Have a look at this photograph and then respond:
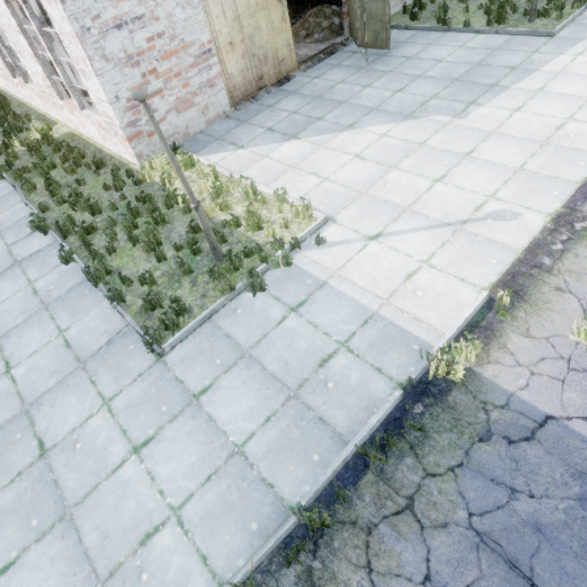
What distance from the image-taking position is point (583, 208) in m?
7.15

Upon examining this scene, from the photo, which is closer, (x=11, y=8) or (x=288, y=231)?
(x=288, y=231)

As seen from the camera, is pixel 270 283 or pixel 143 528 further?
pixel 270 283

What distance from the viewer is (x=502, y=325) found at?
6.03m

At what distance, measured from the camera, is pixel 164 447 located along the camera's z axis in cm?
565

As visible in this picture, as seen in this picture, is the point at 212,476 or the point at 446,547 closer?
the point at 446,547

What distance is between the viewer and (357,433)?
5.40m

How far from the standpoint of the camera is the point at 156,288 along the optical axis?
25.1ft

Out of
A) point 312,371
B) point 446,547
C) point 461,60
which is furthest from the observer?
point 461,60

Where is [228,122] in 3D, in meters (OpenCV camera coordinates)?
(-1.93, -5.06, 11.77)

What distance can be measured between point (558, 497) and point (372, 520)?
183cm

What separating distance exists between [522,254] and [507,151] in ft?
9.52

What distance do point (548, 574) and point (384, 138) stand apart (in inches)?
319

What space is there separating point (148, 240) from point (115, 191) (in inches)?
120

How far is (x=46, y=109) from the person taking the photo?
1529cm

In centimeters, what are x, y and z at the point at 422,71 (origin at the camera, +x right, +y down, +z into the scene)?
(358, -624, 1154)

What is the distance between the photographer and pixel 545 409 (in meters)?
5.26

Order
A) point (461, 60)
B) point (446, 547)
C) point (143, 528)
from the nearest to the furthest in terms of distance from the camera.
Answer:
point (446, 547)
point (143, 528)
point (461, 60)

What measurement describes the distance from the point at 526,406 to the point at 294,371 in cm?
278

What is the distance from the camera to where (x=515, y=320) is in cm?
605

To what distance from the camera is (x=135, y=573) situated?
478 centimetres

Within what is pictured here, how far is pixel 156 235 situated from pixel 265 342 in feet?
11.7

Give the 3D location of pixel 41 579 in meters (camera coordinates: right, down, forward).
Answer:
(-2.88, 3.22, 4.87)
